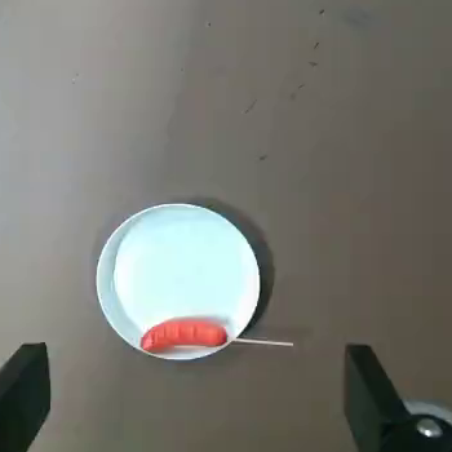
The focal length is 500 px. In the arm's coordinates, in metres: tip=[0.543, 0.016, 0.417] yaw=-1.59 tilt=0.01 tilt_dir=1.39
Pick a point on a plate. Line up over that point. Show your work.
Plate: pixel (176, 261)
Going straight down, the gripper lands at: (223, 180)
Gap right in the picture ≈ -0.055 m
Gap up in the picture ≈ -0.093 m
Picture right, in the arm's axes = (cos(yaw), sin(yaw)) = (cos(-1.59), sin(-1.59)) = (-0.019, -1.000)
Picture up, in the arm's axes = (-sin(yaw), cos(yaw)) = (1.000, -0.019)
Move = gap right · picture right + gap up · picture up = -0.055 · (-0.019, -1.000) + (-0.093) · (1.000, -0.019) = (-0.092, 0.057) m
New position = tip + move = (0.543, 0.016) + (-0.092, 0.057) = (0.451, 0.073) m
Length of the move = √((-0.092)² + 0.057²) = 0.108 m
Lined up before moving (within 0.02 m)? 0.108 ≥ 0.02, so no
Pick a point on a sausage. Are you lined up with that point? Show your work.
Sausage: pixel (178, 332)
Going straight down, the gripper lands at: (223, 180)
Gap right in the picture ≈ -0.052 m
Gap up in the picture ≈ -0.170 m
Picture right, in the arm's axes = (cos(yaw), sin(yaw)) = (cos(-1.59), sin(-1.59)) = (-0.019, -1.000)
Picture up, in the arm's axes = (-sin(yaw), cos(yaw)) = (1.000, -0.019)
Move = gap right · picture right + gap up · picture up = -0.052 · (-0.019, -1.000) + (-0.170) · (1.000, -0.019) = (-0.169, 0.055) m
New position = tip + move = (0.543, 0.016) + (-0.169, 0.055) = (0.374, 0.071) m
Length of the move = √((-0.169)² + 0.055²) = 0.178 m
Lined up (within 0.02 m)? 0.178 ≥ 0.02, so no
